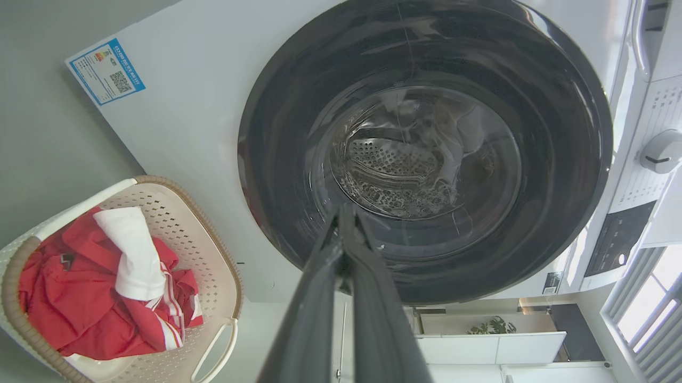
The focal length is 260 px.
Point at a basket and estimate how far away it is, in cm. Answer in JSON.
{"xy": [178, 224], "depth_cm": 42.4}
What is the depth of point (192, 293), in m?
0.454
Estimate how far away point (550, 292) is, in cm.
49.2
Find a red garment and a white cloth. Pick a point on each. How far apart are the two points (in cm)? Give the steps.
Red garment: at (98, 325), depth: about 32.8 cm
White cloth: at (140, 278), depth: about 34.6 cm
Difference in the image plane: about 7.7 cm
Depth difference = 34.6 - 32.8 = 1.8 cm
Straight-line distance = sqrt(difference in the image plane^2 + depth difference^2) = sqrt(7.7^2 + 1.8^2) = 7.9 cm
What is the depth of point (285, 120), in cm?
34.2
